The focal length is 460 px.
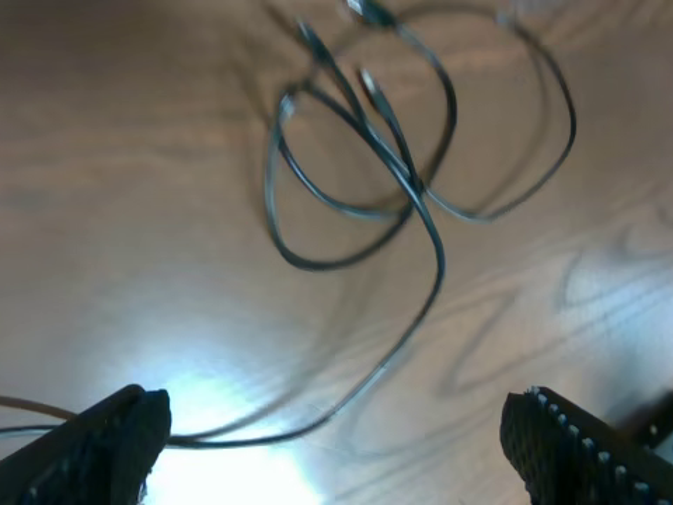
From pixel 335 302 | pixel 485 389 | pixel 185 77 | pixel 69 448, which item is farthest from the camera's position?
pixel 485 389

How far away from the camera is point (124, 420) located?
0.085 meters

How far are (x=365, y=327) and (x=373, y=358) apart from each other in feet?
0.079

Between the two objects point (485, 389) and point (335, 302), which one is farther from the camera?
point (485, 389)

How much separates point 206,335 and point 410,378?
0.512 feet

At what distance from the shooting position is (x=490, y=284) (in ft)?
1.230

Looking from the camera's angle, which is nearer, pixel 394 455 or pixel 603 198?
pixel 394 455

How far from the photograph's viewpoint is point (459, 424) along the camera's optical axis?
0.366m

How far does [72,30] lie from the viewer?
0.246 meters

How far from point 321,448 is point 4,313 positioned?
209 millimetres

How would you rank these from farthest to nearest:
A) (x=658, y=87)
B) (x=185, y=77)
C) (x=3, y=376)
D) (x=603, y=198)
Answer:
(x=658, y=87) → (x=603, y=198) → (x=185, y=77) → (x=3, y=376)

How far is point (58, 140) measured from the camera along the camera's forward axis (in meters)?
0.245

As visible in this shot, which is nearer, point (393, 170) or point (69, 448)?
point (69, 448)

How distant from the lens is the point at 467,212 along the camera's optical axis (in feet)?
1.190

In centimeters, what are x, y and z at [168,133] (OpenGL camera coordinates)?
(-9.9, 7.0, -26.8)

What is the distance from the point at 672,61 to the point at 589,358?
0.323m

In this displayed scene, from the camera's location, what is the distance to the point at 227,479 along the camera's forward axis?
29.0cm

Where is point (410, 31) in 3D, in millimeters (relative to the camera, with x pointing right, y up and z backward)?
(54, 163, -335)

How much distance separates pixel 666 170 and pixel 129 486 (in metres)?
0.559

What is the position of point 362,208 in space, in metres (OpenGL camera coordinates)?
(0.018, 0.031, -0.323)

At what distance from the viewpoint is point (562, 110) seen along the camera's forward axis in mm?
404

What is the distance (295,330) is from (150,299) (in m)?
0.093

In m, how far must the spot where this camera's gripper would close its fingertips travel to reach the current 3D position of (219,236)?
0.205

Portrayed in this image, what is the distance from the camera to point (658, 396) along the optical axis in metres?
0.477

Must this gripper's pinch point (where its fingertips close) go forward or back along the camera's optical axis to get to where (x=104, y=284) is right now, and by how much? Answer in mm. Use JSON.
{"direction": "forward", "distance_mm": 162}

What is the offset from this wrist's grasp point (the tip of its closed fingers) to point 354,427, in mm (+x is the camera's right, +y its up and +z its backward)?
(13, -91, -231)

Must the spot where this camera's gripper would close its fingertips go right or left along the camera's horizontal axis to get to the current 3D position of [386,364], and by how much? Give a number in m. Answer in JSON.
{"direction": "right", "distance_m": 0.037}
